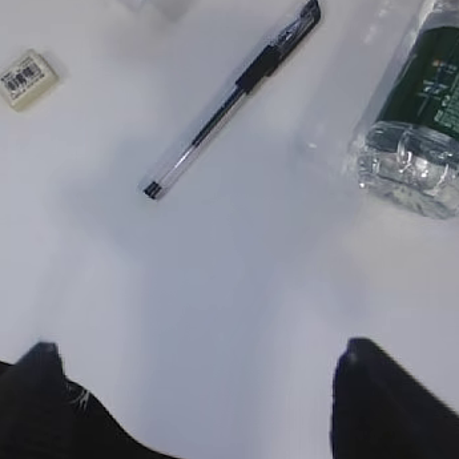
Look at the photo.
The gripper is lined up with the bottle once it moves 12.7 centimetres to the right and 0.5 centimetres up.
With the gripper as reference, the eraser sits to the left.
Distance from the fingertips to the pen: 27.6 centimetres.
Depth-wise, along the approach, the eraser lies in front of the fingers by 29.3 centimetres.
